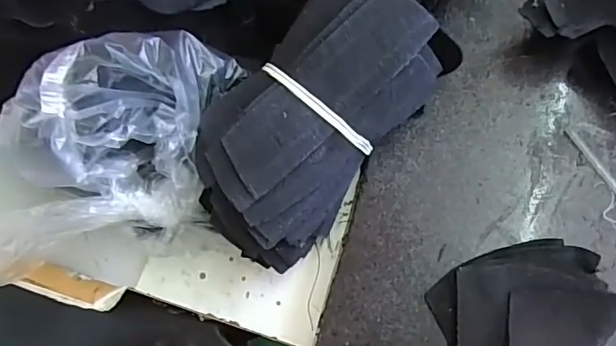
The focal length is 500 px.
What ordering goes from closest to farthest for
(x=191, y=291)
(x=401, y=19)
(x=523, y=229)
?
(x=401, y=19) → (x=523, y=229) → (x=191, y=291)

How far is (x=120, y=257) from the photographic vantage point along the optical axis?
31.4 centimetres

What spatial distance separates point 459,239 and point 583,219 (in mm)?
72

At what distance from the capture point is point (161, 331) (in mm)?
340

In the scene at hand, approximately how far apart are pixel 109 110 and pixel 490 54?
21.4 centimetres

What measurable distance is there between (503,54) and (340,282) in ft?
0.561

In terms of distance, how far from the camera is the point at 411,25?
0.242 m

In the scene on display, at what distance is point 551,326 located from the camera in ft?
0.801

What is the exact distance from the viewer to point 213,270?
32.2 centimetres

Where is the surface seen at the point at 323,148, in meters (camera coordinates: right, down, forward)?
(0.009, -0.012, 0.253)

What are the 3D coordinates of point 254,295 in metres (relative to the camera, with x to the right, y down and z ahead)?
(-0.032, 0.077, 0.315)

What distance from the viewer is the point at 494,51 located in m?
0.298

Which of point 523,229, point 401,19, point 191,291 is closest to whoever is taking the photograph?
point 401,19

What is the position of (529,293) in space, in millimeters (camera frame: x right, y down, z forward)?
(120, 66, 254)

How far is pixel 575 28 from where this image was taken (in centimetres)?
25.2

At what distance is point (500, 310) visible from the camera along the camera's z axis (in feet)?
0.838

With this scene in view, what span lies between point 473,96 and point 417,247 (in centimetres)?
9.9

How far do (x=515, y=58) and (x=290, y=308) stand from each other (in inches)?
8.15

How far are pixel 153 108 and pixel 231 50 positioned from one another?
62 millimetres

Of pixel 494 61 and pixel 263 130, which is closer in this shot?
pixel 263 130

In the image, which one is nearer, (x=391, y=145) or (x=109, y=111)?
(x=109, y=111)

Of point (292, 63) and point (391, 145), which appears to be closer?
point (292, 63)

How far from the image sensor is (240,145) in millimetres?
248
